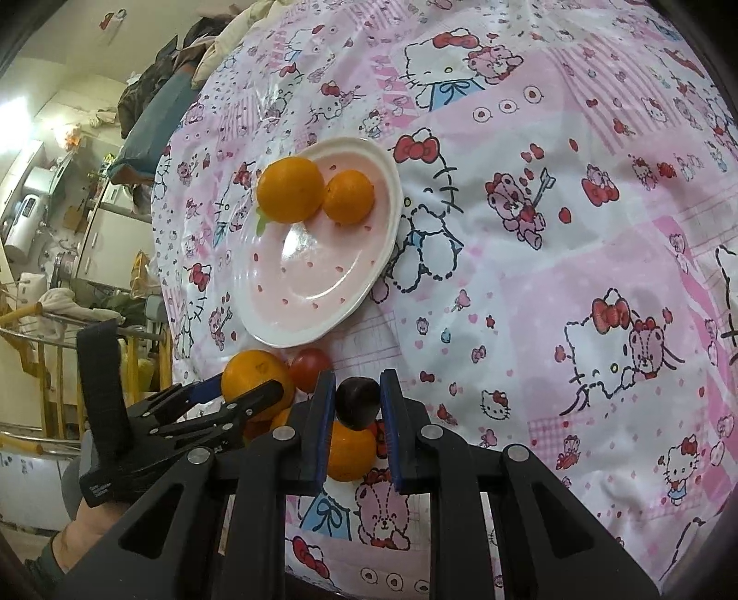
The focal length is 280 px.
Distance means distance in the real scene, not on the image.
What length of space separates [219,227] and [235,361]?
0.700 feet

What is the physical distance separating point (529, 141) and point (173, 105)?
77.3cm

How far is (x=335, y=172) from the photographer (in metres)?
0.25

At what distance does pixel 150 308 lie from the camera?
1.65m

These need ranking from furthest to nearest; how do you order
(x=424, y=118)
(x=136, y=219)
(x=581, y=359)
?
(x=136, y=219)
(x=424, y=118)
(x=581, y=359)

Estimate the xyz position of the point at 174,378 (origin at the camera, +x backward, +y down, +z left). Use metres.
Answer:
(-0.347, 0.105, 0.270)

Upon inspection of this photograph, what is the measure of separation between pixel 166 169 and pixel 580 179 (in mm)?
623

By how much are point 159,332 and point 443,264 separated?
2.10 m

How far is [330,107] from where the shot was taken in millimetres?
266

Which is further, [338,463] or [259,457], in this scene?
[338,463]

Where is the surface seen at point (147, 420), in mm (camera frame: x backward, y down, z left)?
(-158, 85, 158)

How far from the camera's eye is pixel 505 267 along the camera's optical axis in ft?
0.50

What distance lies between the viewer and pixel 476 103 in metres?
0.16

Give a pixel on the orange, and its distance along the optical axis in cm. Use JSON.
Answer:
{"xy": [252, 372], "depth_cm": 21.7}

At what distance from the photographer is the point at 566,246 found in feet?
0.43

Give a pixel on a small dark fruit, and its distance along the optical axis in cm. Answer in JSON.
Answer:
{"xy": [357, 403], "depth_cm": 11.0}

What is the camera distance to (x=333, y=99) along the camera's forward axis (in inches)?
10.41

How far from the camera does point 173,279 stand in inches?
17.76

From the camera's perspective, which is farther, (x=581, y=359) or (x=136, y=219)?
(x=136, y=219)
